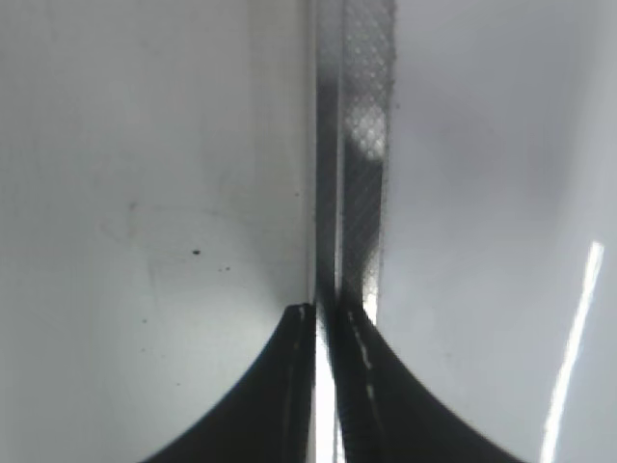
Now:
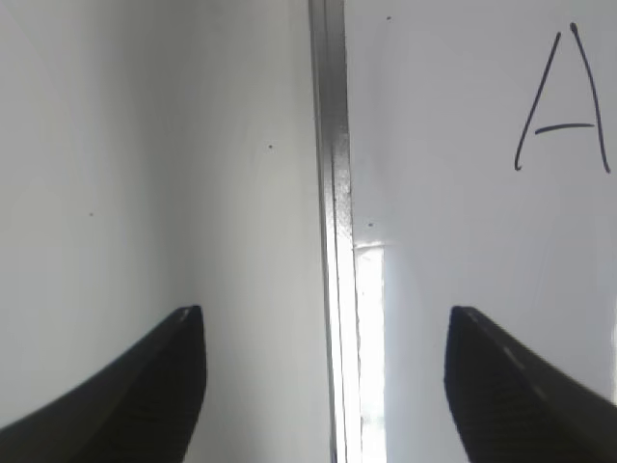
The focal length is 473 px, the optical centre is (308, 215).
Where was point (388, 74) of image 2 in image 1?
[498, 89]
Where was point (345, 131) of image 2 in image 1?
[376, 219]
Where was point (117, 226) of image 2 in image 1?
out of view
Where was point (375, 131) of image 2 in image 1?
[445, 220]
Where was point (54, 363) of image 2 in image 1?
out of view
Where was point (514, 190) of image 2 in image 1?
out of view
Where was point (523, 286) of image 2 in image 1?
out of view
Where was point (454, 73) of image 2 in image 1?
out of view
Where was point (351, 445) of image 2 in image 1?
out of view
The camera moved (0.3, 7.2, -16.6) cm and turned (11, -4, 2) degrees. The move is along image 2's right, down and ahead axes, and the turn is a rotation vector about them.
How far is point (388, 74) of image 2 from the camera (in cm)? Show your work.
In image 1: (498, 89)
Lens distortion: small
Corrected for the turn = (498, 89) rotated by (-11, 4, -2) degrees = (527, 173)
Parallax in x = 527 − 388 = 139 px
Pixels from centre = 527 − 308 = 219 px
Depth = (focal length × move right − pixels from centre × move ahead) / parallax = (473 × 0.3 − 219 × (-16.6)) / 139 = (141.9 − (-3635.4)) / 139 = 3777.3 / 139 = 27.2 cm
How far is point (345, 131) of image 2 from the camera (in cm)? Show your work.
In image 1: (376, 219)
Lens distortion: small
Corrected for the turn = (376, 219) rotated by (-11, 4, -2) degrees = (414, 309)
Parallax in y = 309 − 131 = 178 px
Pixels from centre = 309 − 215 = 94 px
Depth = (focal length × move down − pixels from centre × move ahead) / parallax = (473 × 7.2 − 94 × (-16.6)) / 178 = (3405.6 − (-1560.4)) / 178 = 4966 / 178 = 27.9 cm
